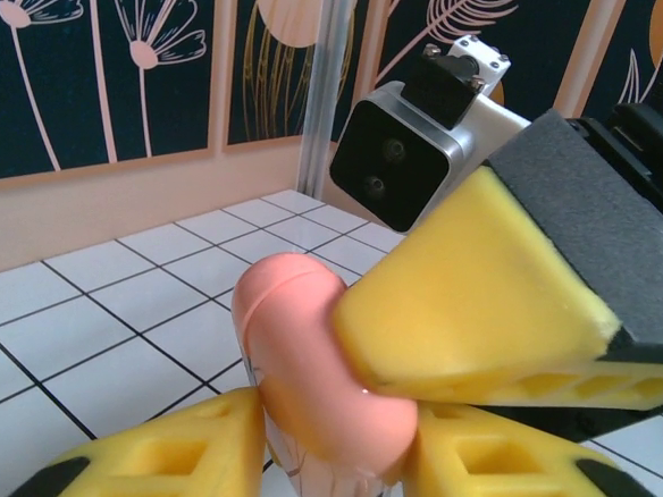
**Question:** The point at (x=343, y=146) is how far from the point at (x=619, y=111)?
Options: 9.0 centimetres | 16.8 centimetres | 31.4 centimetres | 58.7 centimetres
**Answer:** 9.0 centimetres

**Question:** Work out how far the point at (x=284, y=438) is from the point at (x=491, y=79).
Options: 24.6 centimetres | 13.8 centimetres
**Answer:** 13.8 centimetres

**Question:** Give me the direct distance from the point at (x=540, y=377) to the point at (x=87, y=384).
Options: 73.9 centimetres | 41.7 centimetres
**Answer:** 41.7 centimetres

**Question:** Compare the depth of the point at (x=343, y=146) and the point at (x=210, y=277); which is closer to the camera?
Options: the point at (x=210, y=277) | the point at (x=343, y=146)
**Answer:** the point at (x=343, y=146)

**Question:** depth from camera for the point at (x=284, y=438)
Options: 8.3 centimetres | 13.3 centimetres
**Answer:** 8.3 centimetres

